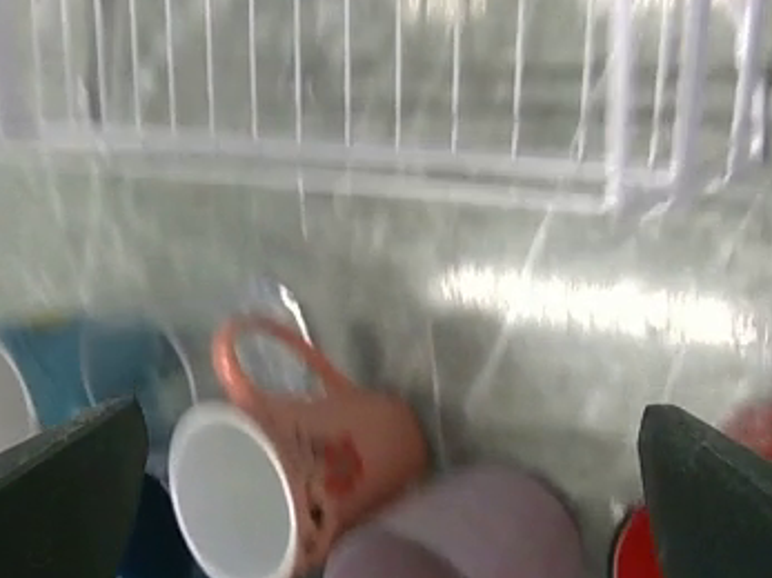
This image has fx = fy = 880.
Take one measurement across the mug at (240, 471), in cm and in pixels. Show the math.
Physical span ≈ 10.4 cm
Edge pixels: (180, 524), (348, 378)
Apparent span = √((348 - 180)² + (524 - 378)²) = 223 px
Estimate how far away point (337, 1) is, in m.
0.407
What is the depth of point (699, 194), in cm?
33.3
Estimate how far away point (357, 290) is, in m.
0.440
